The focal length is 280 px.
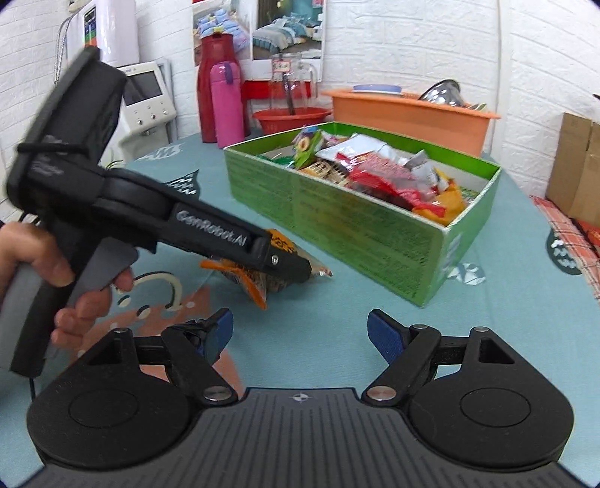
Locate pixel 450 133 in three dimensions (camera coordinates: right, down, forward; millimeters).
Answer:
(232, -176, 370)

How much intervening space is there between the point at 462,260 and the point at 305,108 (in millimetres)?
534

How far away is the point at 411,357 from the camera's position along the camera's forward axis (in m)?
0.072

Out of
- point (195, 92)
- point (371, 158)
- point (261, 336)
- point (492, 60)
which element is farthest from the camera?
point (195, 92)

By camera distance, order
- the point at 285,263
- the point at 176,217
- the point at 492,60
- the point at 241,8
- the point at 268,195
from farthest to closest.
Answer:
the point at 241,8
the point at 492,60
the point at 268,195
the point at 285,263
the point at 176,217

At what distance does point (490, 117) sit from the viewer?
1.067 ft

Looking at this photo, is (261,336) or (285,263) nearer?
(285,263)

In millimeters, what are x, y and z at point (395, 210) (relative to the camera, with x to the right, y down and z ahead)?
(58, -22, 169)

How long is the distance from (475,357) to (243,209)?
0.962ft

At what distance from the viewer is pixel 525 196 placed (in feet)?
1.136

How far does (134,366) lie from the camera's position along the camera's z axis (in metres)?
0.061

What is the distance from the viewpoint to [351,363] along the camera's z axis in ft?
0.517

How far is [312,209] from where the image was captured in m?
0.233

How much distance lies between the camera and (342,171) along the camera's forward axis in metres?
0.268

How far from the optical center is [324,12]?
0.483 metres

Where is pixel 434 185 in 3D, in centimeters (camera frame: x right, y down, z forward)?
(11.4, -5.2, 21.9)

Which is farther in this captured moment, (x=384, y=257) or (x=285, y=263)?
(x=384, y=257)

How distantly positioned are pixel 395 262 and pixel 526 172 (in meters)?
0.663

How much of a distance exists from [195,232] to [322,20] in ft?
2.135

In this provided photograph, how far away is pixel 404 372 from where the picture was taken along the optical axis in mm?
65

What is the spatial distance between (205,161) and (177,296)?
14.34 inches

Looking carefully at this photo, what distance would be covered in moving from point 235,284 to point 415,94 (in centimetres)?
59.8

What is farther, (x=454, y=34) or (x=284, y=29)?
(x=284, y=29)
